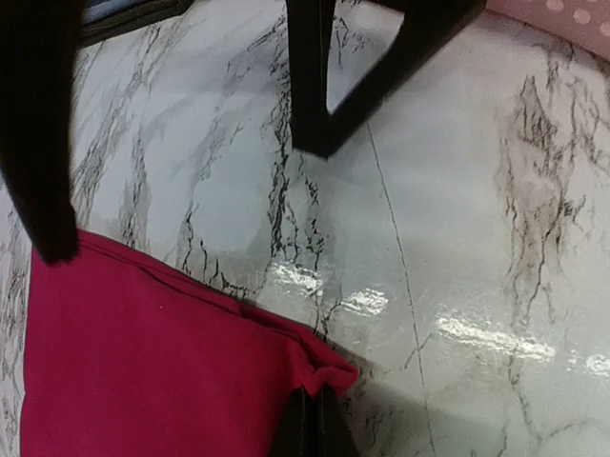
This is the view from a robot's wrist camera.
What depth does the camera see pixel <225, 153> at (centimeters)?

Approximately 15.5 centimeters.

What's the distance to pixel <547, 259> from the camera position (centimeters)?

Approximately 10.1 centimeters.

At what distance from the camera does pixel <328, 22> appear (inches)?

Approximately 3.6 inches.

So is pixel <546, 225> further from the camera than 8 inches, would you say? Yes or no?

No.

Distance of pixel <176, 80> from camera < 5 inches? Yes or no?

No.

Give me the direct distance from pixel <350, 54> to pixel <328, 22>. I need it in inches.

Approximately 2.4 inches.

